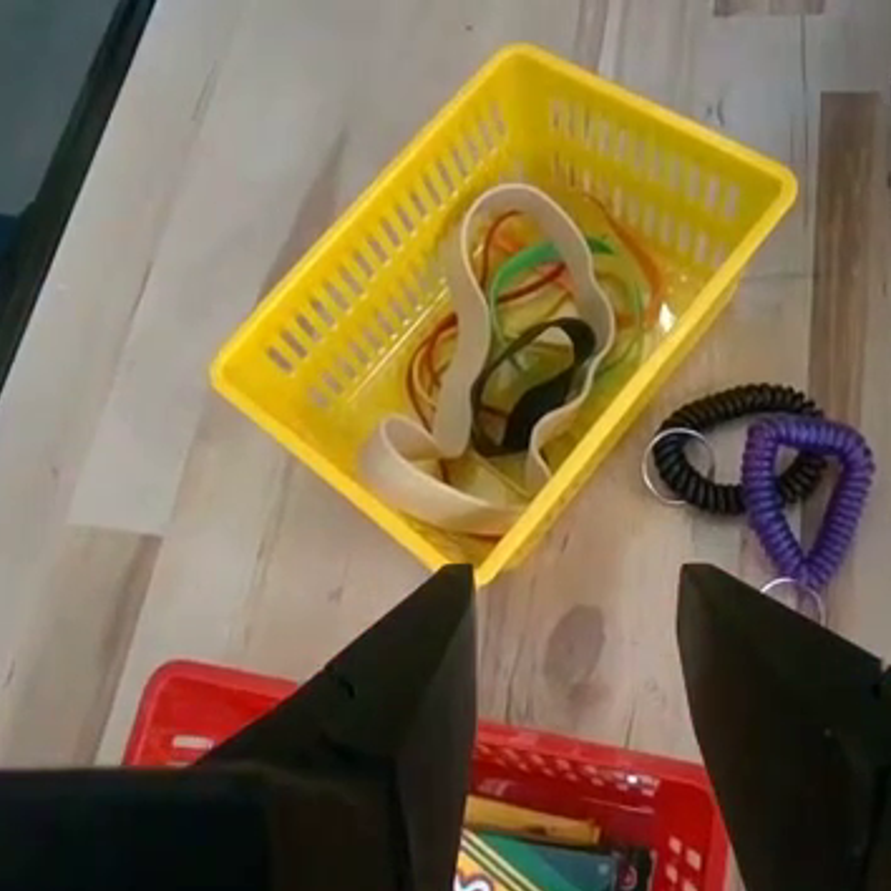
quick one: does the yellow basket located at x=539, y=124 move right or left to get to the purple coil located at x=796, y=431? right
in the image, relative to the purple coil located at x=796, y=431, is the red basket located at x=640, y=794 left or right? left
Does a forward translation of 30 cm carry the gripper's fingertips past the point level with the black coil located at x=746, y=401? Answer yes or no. Yes
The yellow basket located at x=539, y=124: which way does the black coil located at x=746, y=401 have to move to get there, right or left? left
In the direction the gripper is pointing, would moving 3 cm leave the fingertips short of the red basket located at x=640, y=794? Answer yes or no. Yes
